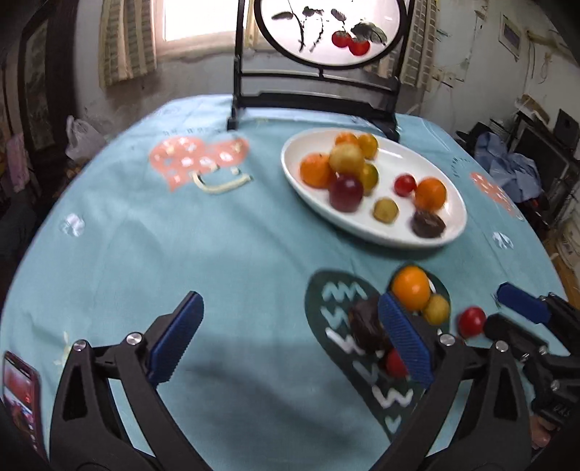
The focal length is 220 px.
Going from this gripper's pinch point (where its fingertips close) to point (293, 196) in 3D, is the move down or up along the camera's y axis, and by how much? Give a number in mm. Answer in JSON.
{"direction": "up", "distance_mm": 72}

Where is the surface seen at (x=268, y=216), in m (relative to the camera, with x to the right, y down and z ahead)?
(-0.022, -0.013, 0.224)

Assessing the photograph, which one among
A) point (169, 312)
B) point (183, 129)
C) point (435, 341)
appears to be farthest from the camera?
point (183, 129)

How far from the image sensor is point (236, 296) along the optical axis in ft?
0.535

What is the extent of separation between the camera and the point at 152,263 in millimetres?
170

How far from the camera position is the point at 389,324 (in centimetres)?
9.6

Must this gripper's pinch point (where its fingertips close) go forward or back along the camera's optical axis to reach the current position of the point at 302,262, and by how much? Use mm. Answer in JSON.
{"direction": "forward", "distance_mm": 59}

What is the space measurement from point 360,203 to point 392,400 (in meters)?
0.187

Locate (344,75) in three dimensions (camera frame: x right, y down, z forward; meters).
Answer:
(0.259, -0.730, 0.848)

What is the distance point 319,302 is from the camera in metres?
0.167

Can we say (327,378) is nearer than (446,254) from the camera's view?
Yes

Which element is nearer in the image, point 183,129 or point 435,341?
point 435,341

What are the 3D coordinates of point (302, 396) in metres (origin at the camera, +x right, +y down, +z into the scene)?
(0.008, 0.109, 0.116)

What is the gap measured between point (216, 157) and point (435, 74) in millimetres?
1234

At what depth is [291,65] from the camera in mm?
820

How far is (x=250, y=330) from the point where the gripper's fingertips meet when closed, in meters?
0.049

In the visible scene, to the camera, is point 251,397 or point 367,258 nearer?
point 251,397

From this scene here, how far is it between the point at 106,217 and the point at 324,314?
10.13 inches

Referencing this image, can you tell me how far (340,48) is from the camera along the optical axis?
32.3 centimetres

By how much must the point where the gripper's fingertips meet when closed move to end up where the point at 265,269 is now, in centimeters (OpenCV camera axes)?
(-2.1, -0.2, 5.2)

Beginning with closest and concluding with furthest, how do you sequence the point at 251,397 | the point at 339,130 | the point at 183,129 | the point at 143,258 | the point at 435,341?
the point at 435,341 < the point at 251,397 < the point at 143,258 < the point at 339,130 < the point at 183,129

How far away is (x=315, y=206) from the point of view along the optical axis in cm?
19.8

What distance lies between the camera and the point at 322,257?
19.5 centimetres

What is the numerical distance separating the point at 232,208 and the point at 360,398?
21.0 cm

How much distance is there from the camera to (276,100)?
0.408 metres

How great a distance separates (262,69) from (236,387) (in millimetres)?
1107

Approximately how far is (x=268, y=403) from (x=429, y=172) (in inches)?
14.38
